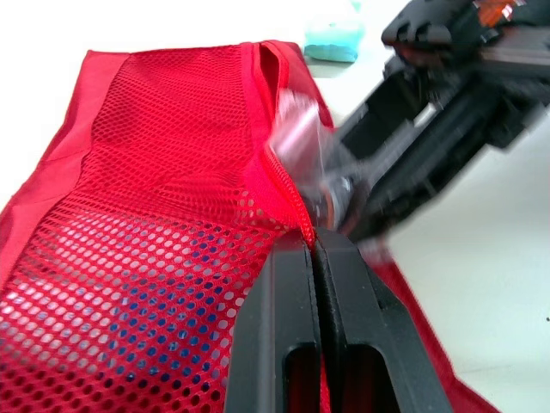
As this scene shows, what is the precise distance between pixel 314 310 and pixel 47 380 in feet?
0.311

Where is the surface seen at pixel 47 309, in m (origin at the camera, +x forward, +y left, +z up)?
(0.121, 0.084, -0.037)

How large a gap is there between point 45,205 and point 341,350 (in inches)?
6.68

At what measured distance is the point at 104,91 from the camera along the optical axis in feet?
0.775

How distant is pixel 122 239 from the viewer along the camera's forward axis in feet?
0.468

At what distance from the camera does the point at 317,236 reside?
84mm

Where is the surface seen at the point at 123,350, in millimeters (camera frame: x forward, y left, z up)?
(103, 48, -44)

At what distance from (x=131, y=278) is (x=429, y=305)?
120mm

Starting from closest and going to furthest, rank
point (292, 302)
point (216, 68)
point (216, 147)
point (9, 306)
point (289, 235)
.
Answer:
point (292, 302) < point (289, 235) < point (9, 306) < point (216, 147) < point (216, 68)

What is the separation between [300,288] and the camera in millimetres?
65

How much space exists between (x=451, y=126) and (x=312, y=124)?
52mm

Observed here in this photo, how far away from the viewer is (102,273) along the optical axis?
0.131 metres

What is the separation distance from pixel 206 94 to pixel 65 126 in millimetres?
96

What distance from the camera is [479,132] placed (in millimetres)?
108

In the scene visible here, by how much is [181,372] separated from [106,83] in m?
0.226

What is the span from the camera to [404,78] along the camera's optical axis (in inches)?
5.42

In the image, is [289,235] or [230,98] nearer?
[289,235]

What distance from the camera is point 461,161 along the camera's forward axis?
4.33 inches

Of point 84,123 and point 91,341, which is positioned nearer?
point 91,341

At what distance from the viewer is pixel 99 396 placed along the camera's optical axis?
96 millimetres

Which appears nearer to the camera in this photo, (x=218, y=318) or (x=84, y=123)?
(x=218, y=318)

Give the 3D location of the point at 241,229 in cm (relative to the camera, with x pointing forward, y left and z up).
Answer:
(13.1, 1.4, -0.8)

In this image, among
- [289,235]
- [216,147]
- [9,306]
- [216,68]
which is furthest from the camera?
[216,68]
